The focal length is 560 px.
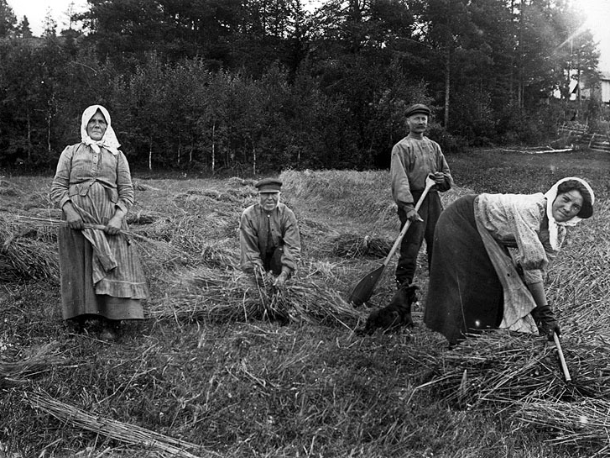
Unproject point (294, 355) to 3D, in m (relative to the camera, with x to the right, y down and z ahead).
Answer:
(-0.06, 0.75, 3.29)

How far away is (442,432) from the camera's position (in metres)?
2.61

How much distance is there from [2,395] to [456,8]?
1918cm

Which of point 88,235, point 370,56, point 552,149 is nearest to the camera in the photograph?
point 88,235

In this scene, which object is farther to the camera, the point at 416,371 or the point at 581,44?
the point at 581,44

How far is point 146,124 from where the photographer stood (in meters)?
17.4

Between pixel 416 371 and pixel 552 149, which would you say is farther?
pixel 552 149

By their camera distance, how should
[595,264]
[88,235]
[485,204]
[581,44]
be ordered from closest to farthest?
[485,204] → [88,235] → [595,264] → [581,44]

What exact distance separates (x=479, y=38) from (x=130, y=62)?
43.0 feet

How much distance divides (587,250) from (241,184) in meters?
8.50

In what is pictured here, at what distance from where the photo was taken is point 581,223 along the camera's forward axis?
637cm

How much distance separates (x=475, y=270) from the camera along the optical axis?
3.08 m

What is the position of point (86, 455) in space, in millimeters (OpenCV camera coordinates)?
(-906, 937, 2300)

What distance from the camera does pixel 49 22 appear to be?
15.7 metres

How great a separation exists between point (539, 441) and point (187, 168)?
16.8 m

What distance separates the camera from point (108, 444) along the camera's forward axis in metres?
2.43

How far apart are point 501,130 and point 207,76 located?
11.0 m

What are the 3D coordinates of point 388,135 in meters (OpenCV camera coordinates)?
(2.84, -3.18, 19.00)

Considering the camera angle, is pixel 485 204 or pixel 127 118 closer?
pixel 485 204

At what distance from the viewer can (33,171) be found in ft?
47.6

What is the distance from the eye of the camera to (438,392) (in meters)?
2.96

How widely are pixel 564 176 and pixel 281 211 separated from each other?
24.9 feet

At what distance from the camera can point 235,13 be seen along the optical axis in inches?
979
